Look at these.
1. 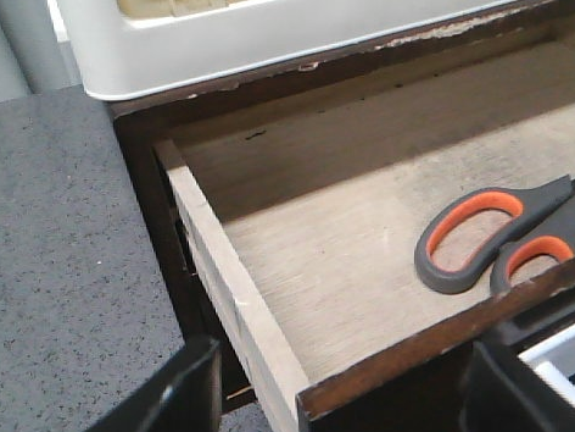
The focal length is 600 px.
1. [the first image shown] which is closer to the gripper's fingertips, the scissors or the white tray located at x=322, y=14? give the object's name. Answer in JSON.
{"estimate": "white tray"}
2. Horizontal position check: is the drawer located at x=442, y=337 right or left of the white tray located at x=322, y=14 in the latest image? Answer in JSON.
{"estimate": "right"}
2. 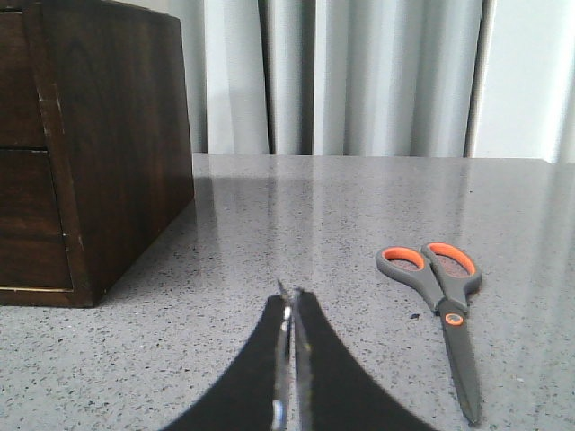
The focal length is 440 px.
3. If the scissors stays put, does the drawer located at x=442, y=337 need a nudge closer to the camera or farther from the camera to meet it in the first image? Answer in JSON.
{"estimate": "farther"}
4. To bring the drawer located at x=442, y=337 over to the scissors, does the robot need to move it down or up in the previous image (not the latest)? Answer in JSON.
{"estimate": "up"}
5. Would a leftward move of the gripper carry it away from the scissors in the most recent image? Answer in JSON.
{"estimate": true}
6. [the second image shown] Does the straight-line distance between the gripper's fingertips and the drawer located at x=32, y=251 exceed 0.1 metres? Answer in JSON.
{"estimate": true}
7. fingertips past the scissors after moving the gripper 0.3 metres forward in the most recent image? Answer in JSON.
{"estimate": true}
